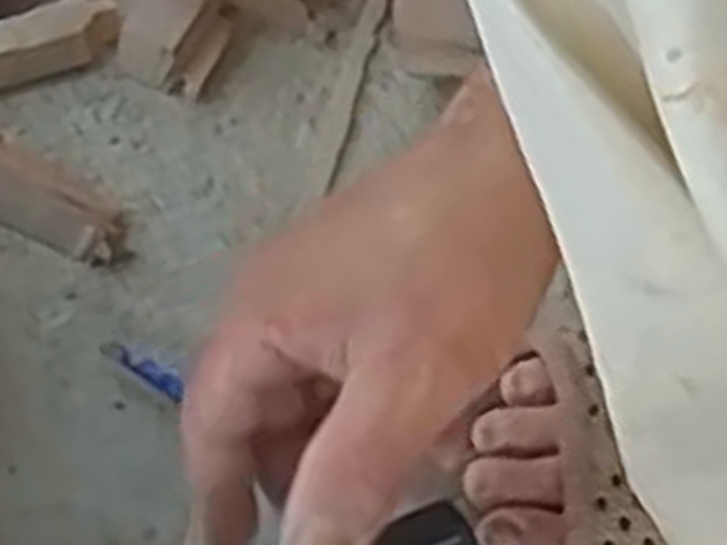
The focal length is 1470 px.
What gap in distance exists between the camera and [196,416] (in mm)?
418

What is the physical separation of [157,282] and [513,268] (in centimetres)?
20.5

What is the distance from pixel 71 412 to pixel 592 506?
0.617 feet

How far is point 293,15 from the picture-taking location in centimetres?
60.5

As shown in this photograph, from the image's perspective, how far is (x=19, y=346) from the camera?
1.759 feet

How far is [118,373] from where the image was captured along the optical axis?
535 mm

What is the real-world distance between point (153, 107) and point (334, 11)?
9.0 cm

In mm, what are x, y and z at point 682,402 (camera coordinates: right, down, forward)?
(77, 31, 359)

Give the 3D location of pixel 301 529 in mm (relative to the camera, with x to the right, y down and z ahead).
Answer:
(-17, 68, 392)

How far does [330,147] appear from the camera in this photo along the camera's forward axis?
58.4 centimetres

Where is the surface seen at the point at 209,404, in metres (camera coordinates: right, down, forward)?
(-0.044, 0.037, 0.416)

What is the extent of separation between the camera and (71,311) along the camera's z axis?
1.785 ft

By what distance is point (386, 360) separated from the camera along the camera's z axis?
38.1 centimetres

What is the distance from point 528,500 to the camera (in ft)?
1.64

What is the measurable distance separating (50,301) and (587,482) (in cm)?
20.7

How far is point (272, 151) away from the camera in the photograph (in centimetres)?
58.0
